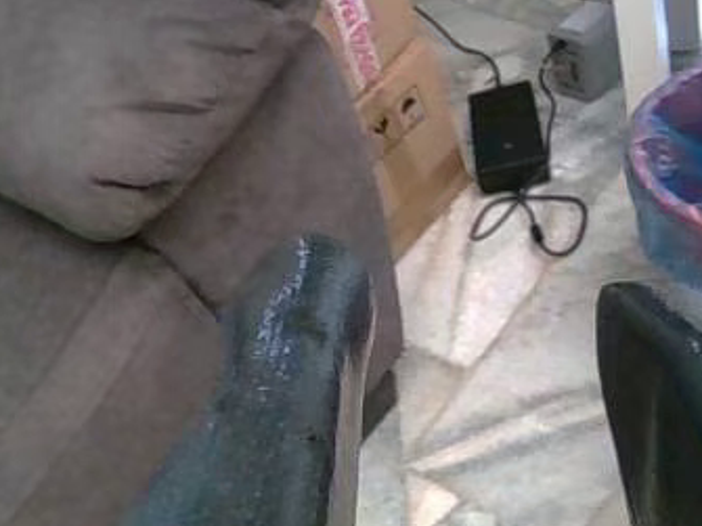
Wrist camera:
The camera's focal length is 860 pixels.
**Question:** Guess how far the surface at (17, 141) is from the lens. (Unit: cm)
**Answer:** 62.5 centimetres

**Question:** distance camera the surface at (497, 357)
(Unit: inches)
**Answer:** 38.5 inches

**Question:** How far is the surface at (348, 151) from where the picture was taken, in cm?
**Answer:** 75.9 centimetres

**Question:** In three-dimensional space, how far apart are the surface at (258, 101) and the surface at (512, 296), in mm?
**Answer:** 497 millimetres

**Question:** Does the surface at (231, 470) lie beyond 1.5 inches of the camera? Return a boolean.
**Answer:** True

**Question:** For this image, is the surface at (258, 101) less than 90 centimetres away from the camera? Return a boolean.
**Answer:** True

